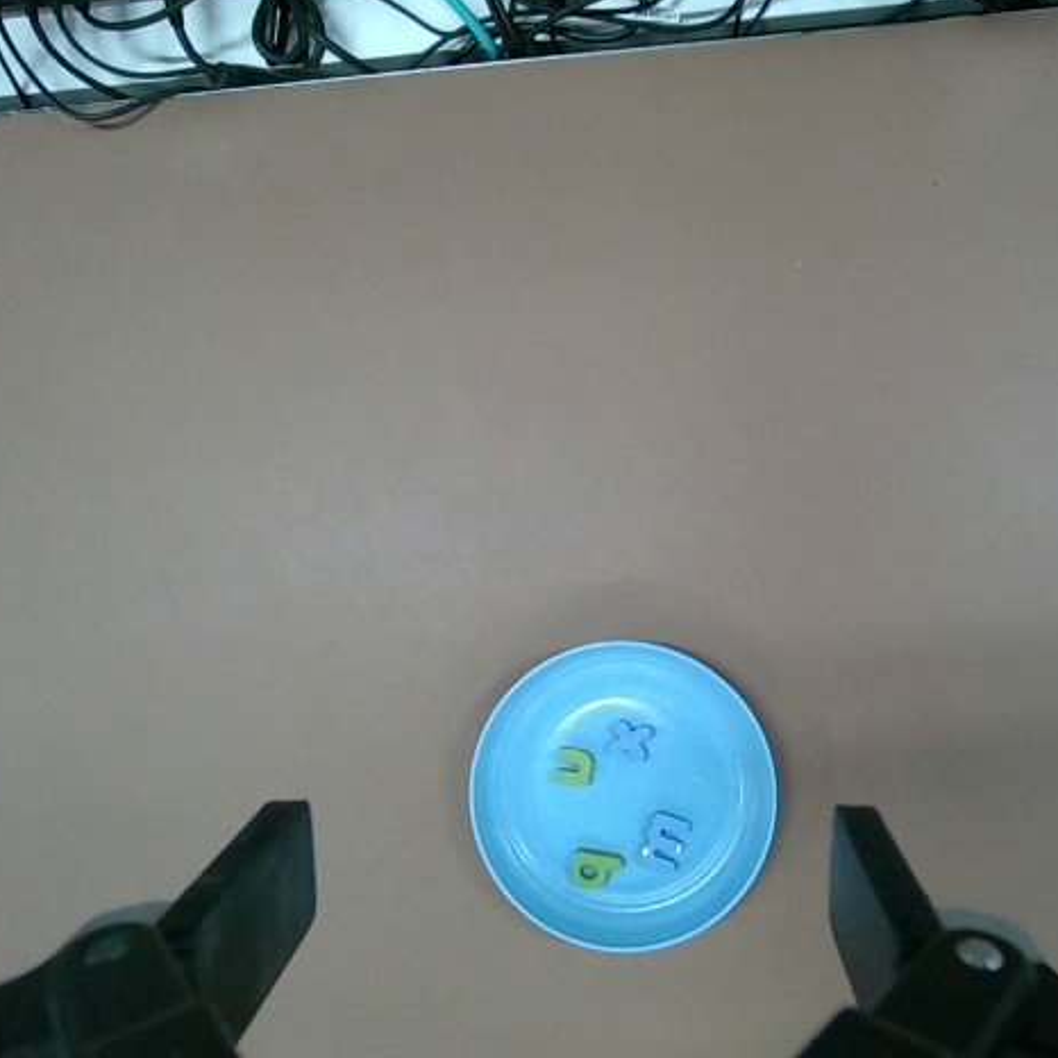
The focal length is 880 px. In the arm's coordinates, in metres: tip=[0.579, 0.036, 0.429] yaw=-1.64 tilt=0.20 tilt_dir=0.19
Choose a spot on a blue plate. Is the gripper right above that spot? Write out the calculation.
Blue plate: pixel (518, 763)
Spot straight below the gripper: (647, 680)
Error right in the picture ≈ -0.088 m
Error up in the picture ≈ -0.054 m
Picture right, in the arm's axes = (cos(yaw), sin(yaw)) = (cos(-1.64), sin(-1.64)) = (-0.069, -0.998)
Picture up, in the arm's axes = (-sin(yaw), cos(yaw)) = (0.998, -0.069)
Move = error right * picture right + error up * picture up = -0.088 * (-0.069, -0.998) + (-0.054) * (0.998, -0.069) = (-0.048, 0.092) m
Target = tip + move = (0.579, 0.036) + (-0.048, 0.092) = (0.531, 0.128) m
Length of the move = sqrt((-0.048)^2 + 0.092^2) = 0.104 m
Lined up (within 0.02 m)? 0.104 >= 0.02, so no
